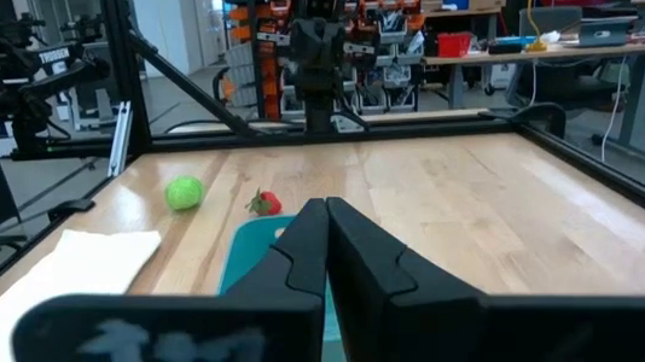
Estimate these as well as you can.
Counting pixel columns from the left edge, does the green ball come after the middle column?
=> No.
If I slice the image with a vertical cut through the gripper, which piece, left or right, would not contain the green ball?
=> Right.
